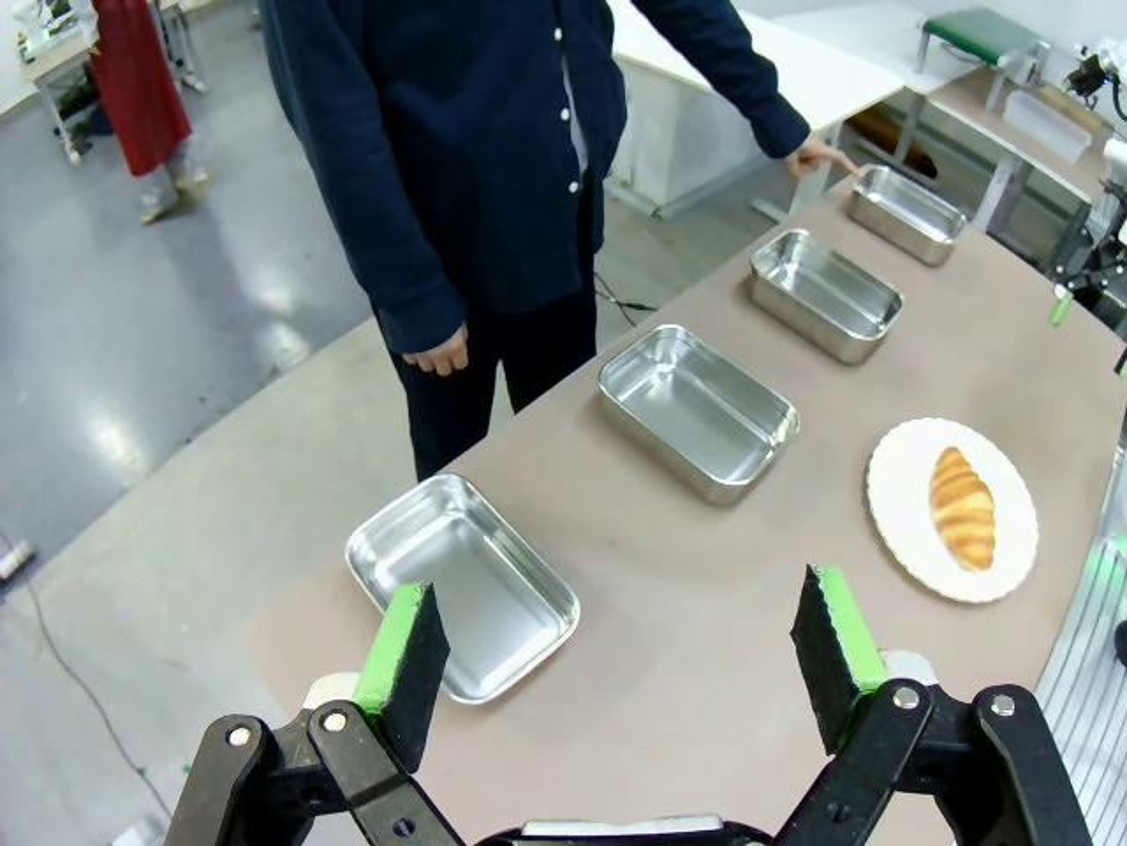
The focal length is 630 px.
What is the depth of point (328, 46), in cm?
43.0
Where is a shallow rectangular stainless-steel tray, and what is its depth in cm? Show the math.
Pixel: (506, 608)
Endpoints: (395, 500), (531, 668)
Size in the image = sqrt((531 - 395)**2 + (668 - 500)**2) = 216 px
Actual size ~ 19.3 cm
Distance from the camera = focal length * actual size / size in the image = 630 * 19.3 / 216 = 56.3 cm
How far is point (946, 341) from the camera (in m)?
0.78
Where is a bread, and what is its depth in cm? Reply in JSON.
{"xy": [960, 497], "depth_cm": 59.0}
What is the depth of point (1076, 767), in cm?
54.7
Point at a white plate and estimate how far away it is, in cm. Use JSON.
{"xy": [902, 466], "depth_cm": 64.4}
